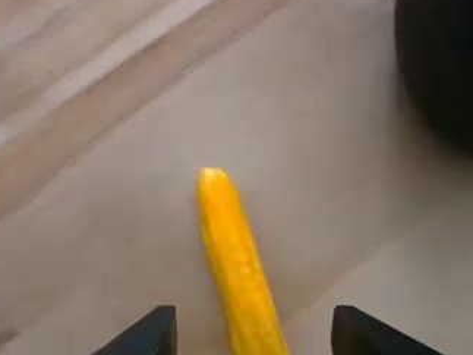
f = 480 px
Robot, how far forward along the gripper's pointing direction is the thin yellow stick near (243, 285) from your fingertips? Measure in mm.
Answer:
Approx. 20 mm.
